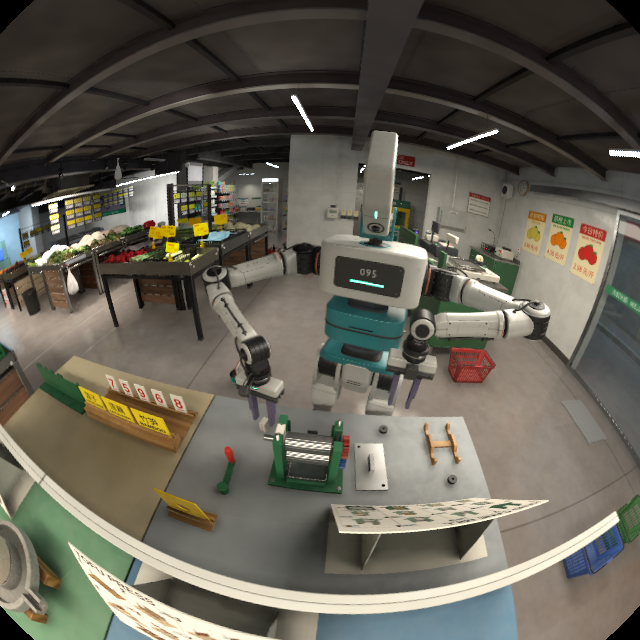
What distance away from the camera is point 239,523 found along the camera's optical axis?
47.7cm

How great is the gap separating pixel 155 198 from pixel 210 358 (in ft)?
26.644

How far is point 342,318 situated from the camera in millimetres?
833

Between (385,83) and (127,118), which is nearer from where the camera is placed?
(385,83)

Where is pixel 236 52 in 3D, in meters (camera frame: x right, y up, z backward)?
(-0.621, 1.989, -1.104)

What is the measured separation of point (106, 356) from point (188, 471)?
7.997 ft

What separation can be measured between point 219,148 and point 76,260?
377.5 cm

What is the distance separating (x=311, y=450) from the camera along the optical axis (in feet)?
1.821

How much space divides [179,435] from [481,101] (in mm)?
3169

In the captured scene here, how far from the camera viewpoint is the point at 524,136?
1812mm

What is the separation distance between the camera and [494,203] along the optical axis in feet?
13.234

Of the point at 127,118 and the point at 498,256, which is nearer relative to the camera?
the point at 127,118

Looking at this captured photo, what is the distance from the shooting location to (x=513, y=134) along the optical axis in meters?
1.905

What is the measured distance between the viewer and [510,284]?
3.753 m

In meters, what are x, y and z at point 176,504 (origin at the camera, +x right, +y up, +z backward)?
(-0.340, -0.437, -0.436)

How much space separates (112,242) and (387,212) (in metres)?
5.122

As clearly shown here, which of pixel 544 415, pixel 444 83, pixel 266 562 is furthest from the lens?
pixel 544 415

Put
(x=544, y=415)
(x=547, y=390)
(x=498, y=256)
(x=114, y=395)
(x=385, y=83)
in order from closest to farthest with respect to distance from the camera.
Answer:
(x=114, y=395) → (x=385, y=83) → (x=544, y=415) → (x=547, y=390) → (x=498, y=256)

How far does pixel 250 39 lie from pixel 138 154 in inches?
179.49

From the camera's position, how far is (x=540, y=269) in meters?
3.011

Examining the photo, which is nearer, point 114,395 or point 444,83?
point 114,395

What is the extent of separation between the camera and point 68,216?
2835mm

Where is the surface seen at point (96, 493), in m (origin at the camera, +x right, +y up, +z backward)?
(-0.647, -0.502, -0.423)
